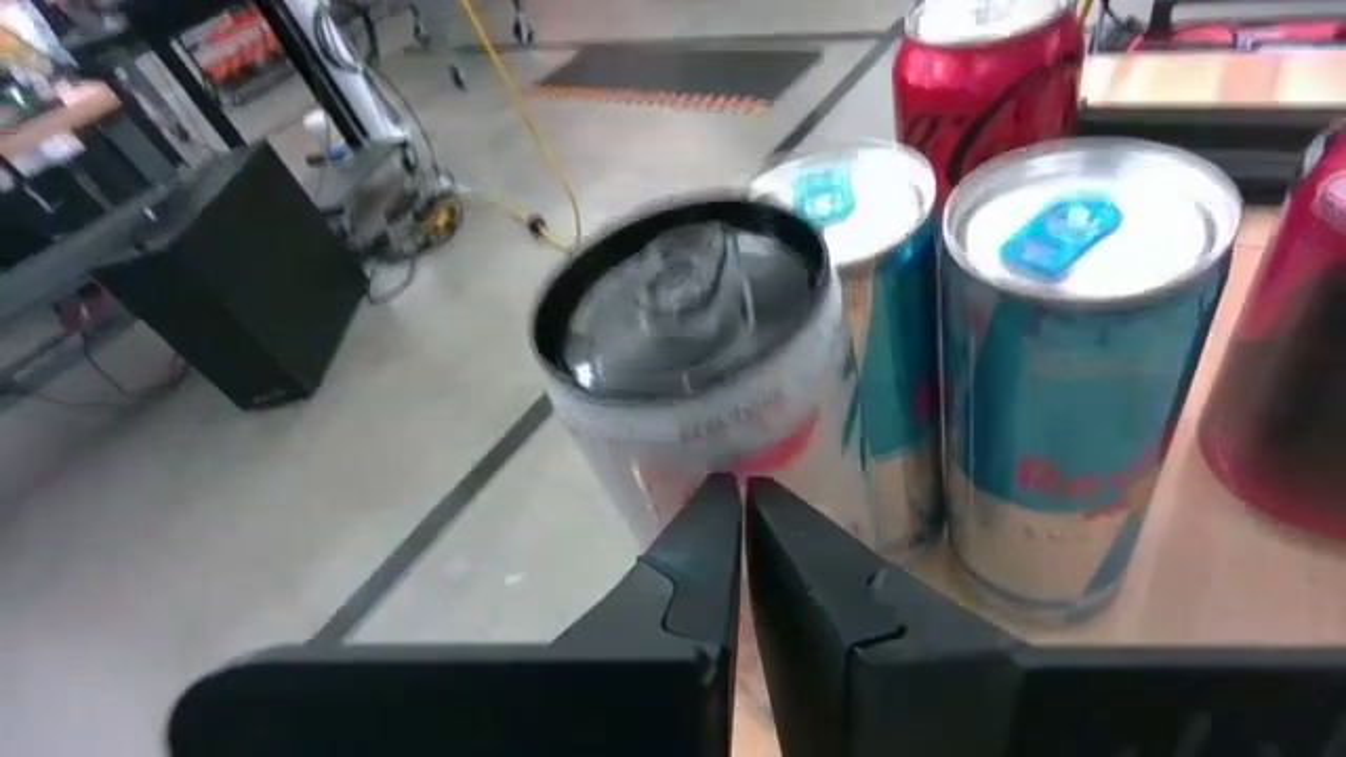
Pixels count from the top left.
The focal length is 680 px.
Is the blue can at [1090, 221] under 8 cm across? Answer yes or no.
Yes.
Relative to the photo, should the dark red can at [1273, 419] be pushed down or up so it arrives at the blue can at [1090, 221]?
Up.
